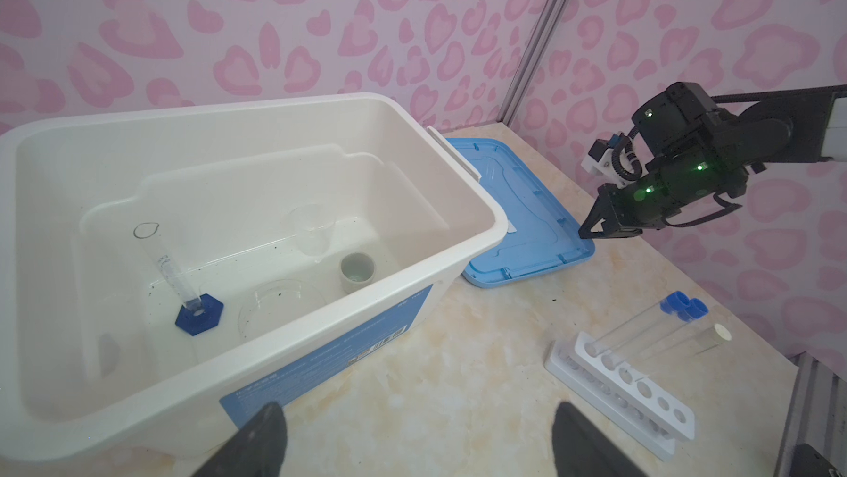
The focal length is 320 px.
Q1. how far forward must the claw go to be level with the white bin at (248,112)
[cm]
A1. 26.2

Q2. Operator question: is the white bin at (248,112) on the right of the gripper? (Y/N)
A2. N.

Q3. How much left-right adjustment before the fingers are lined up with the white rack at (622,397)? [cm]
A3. right: 25.6

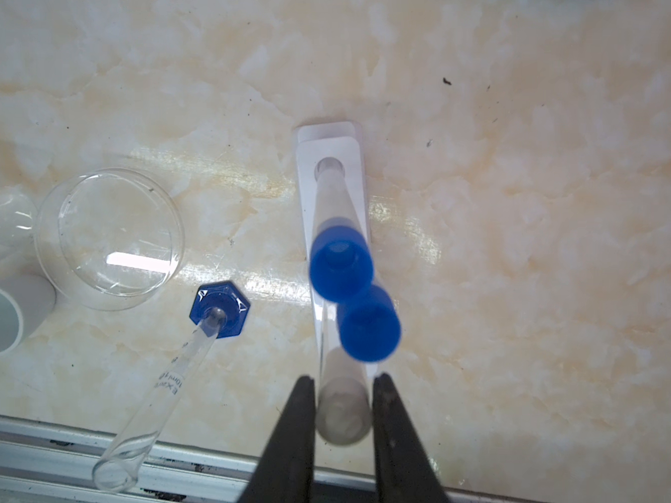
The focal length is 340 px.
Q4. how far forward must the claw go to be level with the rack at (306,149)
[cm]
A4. 11.9

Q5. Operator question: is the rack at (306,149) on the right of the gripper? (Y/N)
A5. N.

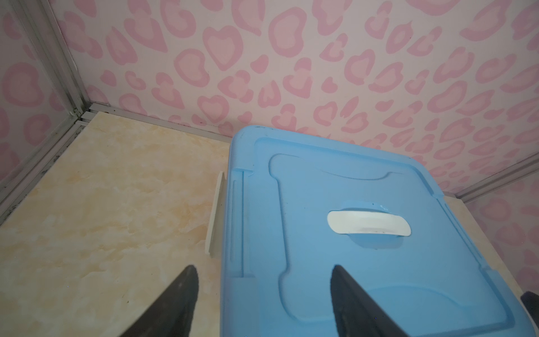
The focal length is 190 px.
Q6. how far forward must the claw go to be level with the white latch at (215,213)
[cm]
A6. 10.2

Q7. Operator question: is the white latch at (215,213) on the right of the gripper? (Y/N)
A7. N.

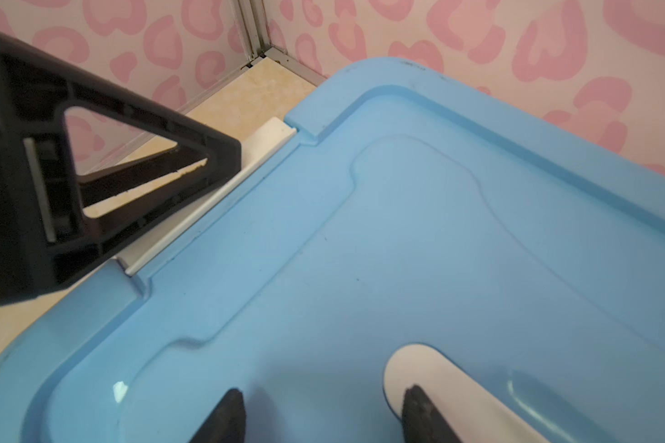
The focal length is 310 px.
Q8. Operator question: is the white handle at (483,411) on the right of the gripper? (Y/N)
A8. Y.

